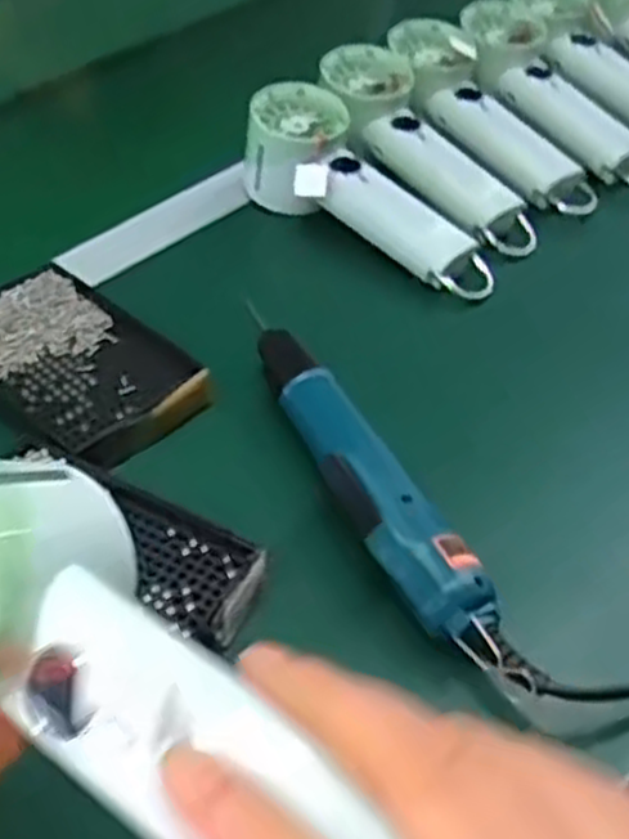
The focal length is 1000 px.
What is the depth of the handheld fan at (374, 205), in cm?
63.1
